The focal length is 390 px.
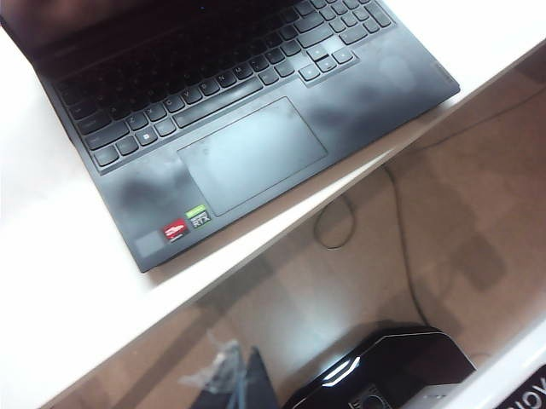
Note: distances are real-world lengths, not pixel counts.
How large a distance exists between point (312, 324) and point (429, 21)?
0.798 m

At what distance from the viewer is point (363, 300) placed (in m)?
1.066

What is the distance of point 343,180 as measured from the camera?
1.233ft

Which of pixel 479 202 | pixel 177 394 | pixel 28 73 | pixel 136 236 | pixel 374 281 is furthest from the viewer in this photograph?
pixel 479 202

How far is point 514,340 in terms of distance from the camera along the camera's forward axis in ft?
1.130

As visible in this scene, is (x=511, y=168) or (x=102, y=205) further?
(x=511, y=168)

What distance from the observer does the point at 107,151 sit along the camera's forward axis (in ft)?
1.163

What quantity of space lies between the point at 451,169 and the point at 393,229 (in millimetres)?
283

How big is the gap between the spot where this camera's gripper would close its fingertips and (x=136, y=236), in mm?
261

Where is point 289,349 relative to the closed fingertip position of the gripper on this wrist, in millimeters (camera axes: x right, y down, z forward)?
(34, 341, 922)

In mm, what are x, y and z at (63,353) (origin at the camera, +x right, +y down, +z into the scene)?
(-173, 118, 311)

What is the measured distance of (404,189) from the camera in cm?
118.9

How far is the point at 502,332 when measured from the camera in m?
1.051

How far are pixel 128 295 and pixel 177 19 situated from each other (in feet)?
0.938

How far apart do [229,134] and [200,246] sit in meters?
0.109

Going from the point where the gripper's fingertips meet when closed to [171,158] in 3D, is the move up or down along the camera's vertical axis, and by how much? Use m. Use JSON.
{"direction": "up", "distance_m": 0.081}

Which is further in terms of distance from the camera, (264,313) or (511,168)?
(511,168)

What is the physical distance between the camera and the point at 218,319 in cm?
104.1

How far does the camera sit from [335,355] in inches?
39.96

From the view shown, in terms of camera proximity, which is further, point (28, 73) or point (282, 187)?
point (28, 73)

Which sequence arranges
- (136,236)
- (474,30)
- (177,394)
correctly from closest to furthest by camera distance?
(136,236) → (474,30) → (177,394)

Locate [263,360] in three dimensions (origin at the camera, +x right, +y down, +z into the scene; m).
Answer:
(-0.044, 0.401, 1.007)

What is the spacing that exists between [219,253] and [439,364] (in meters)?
0.778

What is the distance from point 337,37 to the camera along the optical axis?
0.413 metres

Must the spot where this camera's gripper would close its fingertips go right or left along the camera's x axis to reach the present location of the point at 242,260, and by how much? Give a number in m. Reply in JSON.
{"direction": "left", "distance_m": 0.024}

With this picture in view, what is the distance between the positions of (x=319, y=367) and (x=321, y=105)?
0.811 metres

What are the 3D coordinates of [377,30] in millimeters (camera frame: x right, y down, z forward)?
(105, -190, 420)
